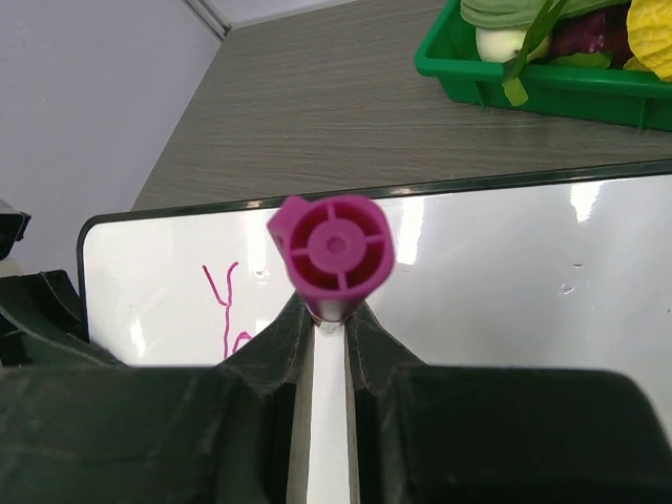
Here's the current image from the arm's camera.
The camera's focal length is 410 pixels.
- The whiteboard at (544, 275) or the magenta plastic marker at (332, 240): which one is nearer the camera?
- The magenta plastic marker
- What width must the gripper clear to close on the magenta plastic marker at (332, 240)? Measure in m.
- 0.017 metres
